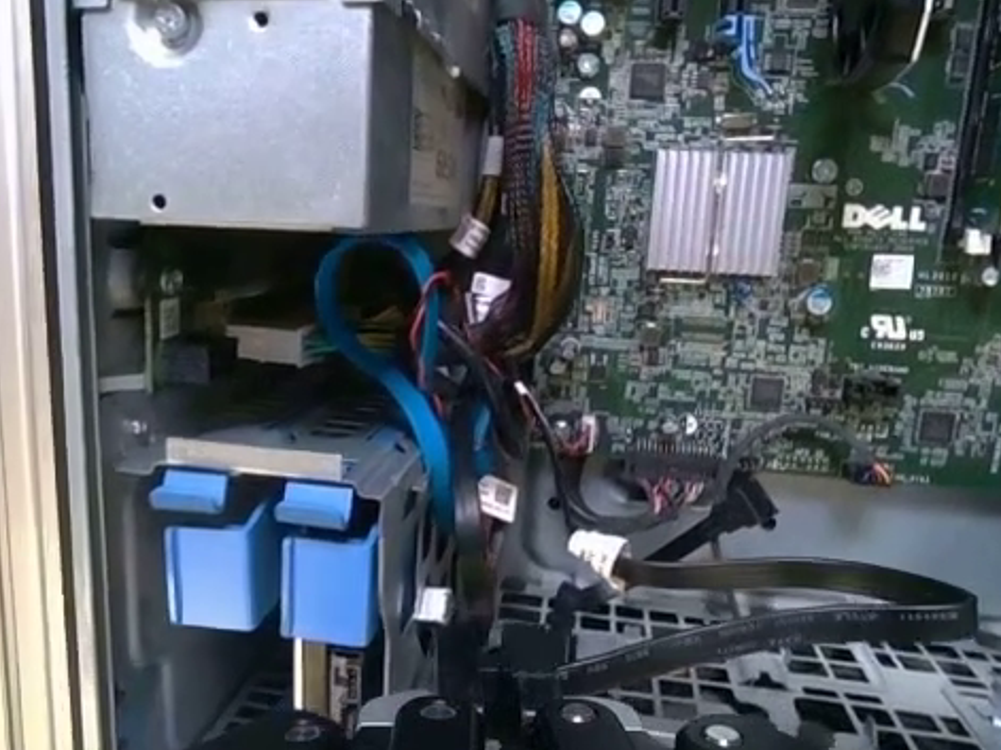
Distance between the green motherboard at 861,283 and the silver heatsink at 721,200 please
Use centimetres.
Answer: 5.7 centimetres
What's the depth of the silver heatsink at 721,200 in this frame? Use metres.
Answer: 0.282 metres
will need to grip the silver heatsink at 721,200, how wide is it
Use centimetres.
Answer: 4.3 centimetres
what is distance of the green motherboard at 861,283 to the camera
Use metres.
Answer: 0.286 metres
